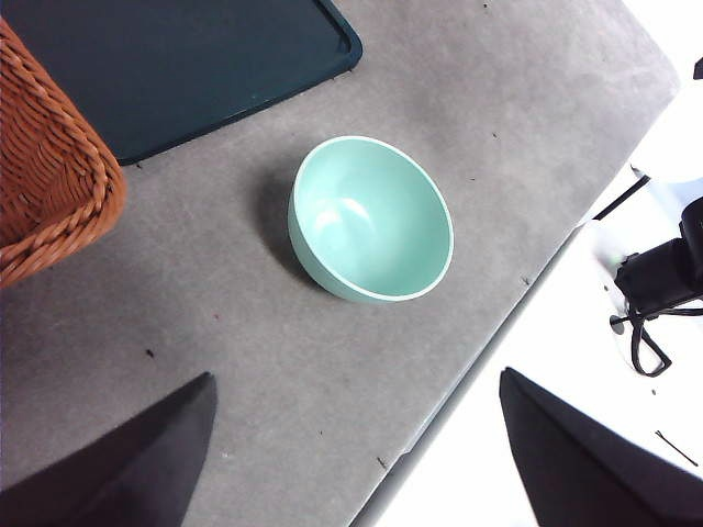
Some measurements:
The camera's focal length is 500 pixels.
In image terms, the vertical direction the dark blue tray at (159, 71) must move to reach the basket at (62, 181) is down.
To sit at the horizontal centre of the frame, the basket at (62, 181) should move right.
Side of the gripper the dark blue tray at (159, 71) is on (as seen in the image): left
